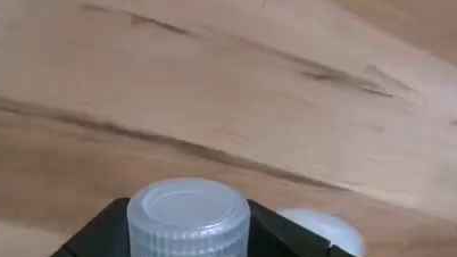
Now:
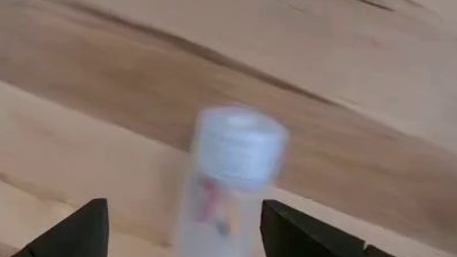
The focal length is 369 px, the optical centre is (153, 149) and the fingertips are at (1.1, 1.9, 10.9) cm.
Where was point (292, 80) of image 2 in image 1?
[302, 171]
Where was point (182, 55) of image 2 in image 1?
[192, 160]
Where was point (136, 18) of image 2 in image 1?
[137, 129]
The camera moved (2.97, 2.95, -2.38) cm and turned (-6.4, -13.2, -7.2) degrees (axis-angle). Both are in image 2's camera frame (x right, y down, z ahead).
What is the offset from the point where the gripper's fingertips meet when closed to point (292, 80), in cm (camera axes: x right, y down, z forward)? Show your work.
Match in image 1: (302, 171)
Lens distortion: small
Corrected for the turn = (302, 171) rotated by (6.4, 13.2, 7.2) degrees = (410, 157)
Shift in x = 410 - 292 = 118 px
Pixels from centre = 410 - 153 = 257 px
Depth = (focal length * move right - pixels from centre * move ahead) / shift = (369 * 2.97 - 257 * (-2.38)) / 118 = (1095.93 - (-611.66)) / 118 = 1707.59 / 118 = 14.5 cm
Right of the camera = (x - centre x) * depth / focal length = (292 - 153) * 14.5 / 369 = 5.5 cm
Down from the camera = (y - centre y) * depth / focal length = (80 - 149) * 14.5 / 369 = -2.7 cm
Offset = (right, down, depth) - fingertips = (5.5, -2.7, 14.5) - (1.1, 1.9, 10.9) = (4.4, -4.6, 3.6) cm
Would closing now pinch that exact spot? no
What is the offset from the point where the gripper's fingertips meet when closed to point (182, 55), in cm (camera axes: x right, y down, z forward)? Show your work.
Match in image 1: (192, 160)
Lens distortion: small
Corrected for the turn = (192, 160) rotated by (6.4, 13.2, 7.2) degrees = (283, 129)
Shift in x = 283 - 182 = 101 px
Pixels from centre = 283 - 153 = 130 px
Depth = (focal length * move right - pixels from centre * move ahead) / shift = (369 * 2.97 - 130 * (-2.38)) / 101 = (1095.93 - (-309.4)) / 101 = 1405.33 / 101 = 13.9 cm
Right of the camera = (x - centre x) * depth / focal length = (182 - 153) * 13.9 / 369 = 1.1 cm
Down from the camera = (y - centre y) * depth / focal length = (55 - 149) * 13.9 / 369 = -3.5 cm
Offset = (right, down, depth) - fingertips = (1.1, -3.5, 13.9) - (1.1, 1.9, 10.9) = (0.0, -5.4, 3.0) cm
Would closing now pinch that exact spot? no
